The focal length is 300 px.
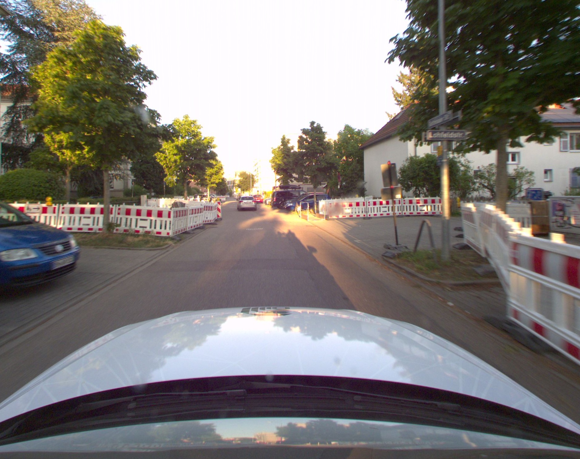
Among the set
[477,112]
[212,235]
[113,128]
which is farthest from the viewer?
[212,235]

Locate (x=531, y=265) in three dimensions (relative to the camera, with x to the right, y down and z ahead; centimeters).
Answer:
(244, 34, 337)

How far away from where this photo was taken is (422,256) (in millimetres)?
6693

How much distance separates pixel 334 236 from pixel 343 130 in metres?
23.6

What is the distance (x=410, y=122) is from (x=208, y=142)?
55.2ft

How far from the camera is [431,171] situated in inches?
681

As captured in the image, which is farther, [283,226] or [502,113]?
[283,226]

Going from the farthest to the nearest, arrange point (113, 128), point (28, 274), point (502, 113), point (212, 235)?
1. point (212, 235)
2. point (113, 128)
3. point (502, 113)
4. point (28, 274)

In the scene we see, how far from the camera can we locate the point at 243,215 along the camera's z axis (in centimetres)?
2164

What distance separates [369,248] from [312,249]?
1.60 meters

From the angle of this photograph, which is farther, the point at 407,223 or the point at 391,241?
the point at 407,223

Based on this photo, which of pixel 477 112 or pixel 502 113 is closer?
pixel 502 113

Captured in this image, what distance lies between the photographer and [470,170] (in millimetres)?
19817

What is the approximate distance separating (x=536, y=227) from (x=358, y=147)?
74.9 feet

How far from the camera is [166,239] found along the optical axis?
9.80m

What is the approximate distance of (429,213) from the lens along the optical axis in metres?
18.0

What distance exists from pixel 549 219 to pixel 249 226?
11383mm

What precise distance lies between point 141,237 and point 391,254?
7572 millimetres

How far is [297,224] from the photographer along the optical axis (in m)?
16.0

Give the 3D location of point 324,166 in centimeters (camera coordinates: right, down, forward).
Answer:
(259, -486, 2329)

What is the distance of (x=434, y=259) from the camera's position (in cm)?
615

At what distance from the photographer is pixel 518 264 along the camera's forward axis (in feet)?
11.7

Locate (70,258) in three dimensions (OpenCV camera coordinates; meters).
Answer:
(-3.81, 0.49, 4.89)
